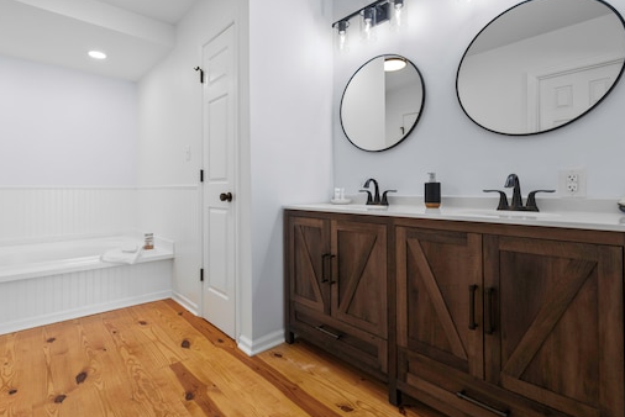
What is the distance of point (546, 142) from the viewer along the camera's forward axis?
1559mm

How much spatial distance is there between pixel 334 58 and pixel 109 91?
2853mm

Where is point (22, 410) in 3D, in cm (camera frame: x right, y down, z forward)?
(-131, 91, 138)

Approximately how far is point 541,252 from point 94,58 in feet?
12.7

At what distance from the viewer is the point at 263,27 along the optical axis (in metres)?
1.93

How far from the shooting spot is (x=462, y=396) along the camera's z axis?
1.34m

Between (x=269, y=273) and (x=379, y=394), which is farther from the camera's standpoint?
(x=269, y=273)

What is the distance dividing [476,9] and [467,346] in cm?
163

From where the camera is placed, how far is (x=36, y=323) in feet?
7.23

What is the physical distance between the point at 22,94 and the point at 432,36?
3.87 meters

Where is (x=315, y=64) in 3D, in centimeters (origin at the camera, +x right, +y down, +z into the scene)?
(1, -104, 228)

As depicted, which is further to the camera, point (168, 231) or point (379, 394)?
point (168, 231)

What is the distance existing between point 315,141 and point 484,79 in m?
1.06

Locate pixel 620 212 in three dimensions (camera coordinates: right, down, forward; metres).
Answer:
(1.18, 0.01, 1.39)

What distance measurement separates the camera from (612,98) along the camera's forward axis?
4.61ft

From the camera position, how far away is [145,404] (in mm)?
1481

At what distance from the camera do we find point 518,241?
3.91 feet

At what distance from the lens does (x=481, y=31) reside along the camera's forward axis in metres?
1.70

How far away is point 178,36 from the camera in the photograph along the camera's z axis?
107 inches

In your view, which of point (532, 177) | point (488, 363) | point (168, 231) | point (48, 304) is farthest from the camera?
point (168, 231)

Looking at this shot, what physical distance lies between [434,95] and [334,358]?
164 cm

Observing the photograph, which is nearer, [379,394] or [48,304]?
[379,394]

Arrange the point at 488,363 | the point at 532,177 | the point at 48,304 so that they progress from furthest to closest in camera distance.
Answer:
the point at 48,304 > the point at 532,177 > the point at 488,363
